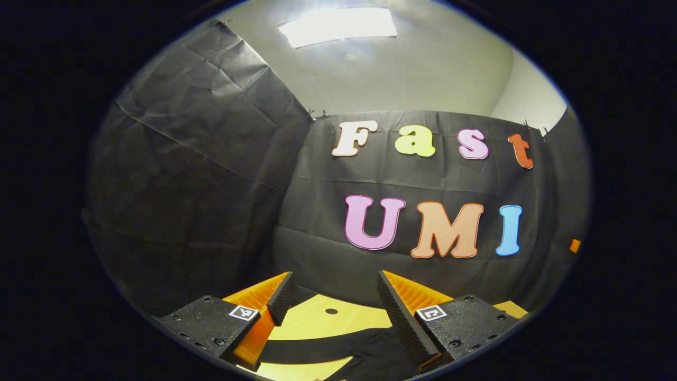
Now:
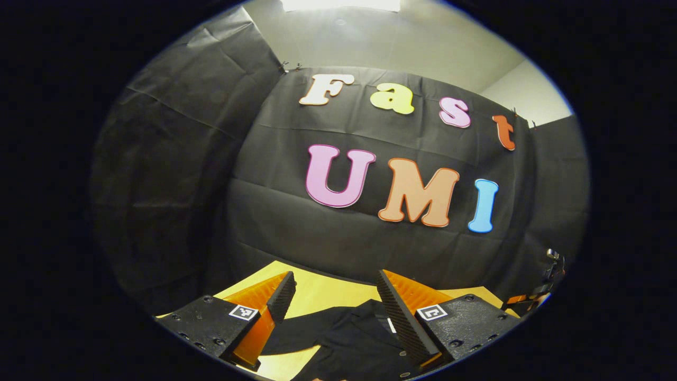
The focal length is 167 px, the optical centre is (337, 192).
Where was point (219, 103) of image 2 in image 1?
[259, 158]
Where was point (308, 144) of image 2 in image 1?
[344, 195]
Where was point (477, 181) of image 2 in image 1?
[501, 208]
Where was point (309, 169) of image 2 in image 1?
[347, 217]
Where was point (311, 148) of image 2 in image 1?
[347, 199]
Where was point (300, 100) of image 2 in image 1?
[332, 152]
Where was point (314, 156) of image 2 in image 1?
[351, 206]
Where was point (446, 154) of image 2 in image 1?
[469, 190]
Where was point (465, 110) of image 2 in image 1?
[482, 139]
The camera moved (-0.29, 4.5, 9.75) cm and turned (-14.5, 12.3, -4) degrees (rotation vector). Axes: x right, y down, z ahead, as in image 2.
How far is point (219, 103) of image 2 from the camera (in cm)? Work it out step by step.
In image 1: (259, 158)
Lens distortion: too large to triangulate
Depth by eye ≈ 51.6 cm
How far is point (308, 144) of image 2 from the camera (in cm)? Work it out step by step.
In image 1: (344, 195)
Lens distortion: too large to triangulate
Depth by eye ≈ 77.5 cm
